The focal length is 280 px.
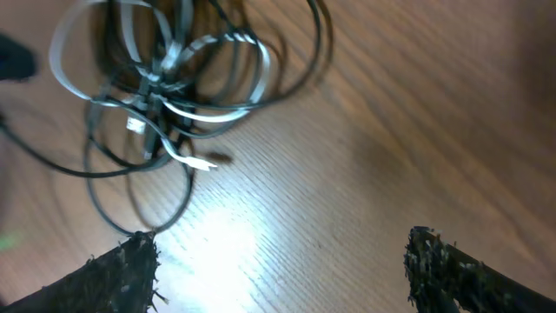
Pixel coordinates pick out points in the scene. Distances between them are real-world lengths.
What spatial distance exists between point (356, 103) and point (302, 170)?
2.63 inches

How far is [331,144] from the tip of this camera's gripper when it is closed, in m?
0.139

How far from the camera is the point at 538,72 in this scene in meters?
0.189

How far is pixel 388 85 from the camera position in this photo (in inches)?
8.29

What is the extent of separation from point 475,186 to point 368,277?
0.101m

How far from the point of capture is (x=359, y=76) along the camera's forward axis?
8.48 inches

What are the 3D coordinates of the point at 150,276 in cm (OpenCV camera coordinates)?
(-4.0, 3.9, 9.1)

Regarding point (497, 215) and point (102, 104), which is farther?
point (102, 104)

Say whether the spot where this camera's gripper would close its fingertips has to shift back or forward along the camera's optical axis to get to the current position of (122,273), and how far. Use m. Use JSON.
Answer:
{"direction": "back", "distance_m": 0.019}

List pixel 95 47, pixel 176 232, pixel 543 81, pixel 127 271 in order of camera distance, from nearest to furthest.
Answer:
pixel 127 271, pixel 543 81, pixel 176 232, pixel 95 47

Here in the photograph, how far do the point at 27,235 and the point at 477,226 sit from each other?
16.30 inches

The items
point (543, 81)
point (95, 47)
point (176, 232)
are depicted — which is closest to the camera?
point (543, 81)

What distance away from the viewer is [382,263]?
21.1cm

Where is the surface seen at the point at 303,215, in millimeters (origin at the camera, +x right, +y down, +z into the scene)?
(22, 48, 225)

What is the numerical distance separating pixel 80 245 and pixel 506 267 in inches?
14.26

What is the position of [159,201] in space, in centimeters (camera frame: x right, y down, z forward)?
(-10.5, 4.2, 25.5)

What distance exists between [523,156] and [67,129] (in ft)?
1.276

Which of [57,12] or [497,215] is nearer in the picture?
[497,215]

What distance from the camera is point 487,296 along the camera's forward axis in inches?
2.40

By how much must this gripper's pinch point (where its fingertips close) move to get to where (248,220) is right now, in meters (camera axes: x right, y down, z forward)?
(-0.023, 0.020, 0.141)

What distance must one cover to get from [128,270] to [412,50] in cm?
22.1

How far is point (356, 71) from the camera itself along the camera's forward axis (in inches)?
8.50

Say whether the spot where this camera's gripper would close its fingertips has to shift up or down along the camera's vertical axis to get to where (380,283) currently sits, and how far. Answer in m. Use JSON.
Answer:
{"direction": "down", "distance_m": 0.061}

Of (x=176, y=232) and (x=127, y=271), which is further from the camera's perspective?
(x=176, y=232)

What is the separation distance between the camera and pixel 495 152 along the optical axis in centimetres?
19.4

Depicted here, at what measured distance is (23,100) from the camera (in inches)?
11.52

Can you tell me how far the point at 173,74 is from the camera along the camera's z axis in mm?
244
